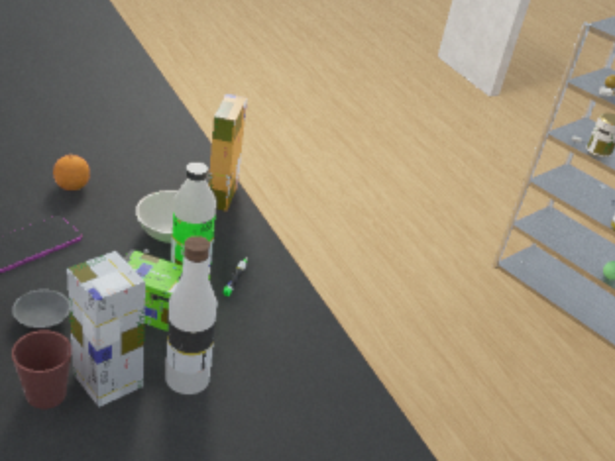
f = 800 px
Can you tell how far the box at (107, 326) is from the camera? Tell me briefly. 0.93 meters.
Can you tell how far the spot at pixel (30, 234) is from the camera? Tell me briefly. 1.25 meters.
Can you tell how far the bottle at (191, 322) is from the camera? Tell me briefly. 0.97 meters.
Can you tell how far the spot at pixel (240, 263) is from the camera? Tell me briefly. 1.27 meters.
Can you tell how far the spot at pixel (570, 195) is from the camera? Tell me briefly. 2.60 meters.
